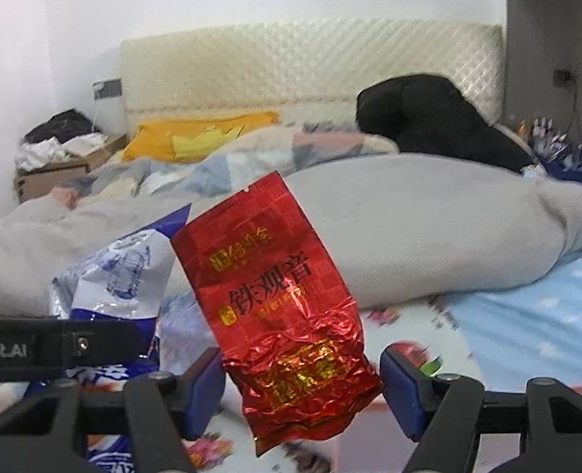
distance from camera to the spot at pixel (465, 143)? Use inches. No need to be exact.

About 44 in

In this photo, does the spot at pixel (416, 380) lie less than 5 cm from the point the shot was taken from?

No

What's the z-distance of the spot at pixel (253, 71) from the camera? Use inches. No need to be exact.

About 74 in

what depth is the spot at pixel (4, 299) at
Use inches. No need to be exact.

About 27 in

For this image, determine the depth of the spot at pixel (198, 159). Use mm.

About 1644 mm

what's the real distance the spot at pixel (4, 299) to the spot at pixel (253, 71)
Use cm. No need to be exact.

About 151 cm

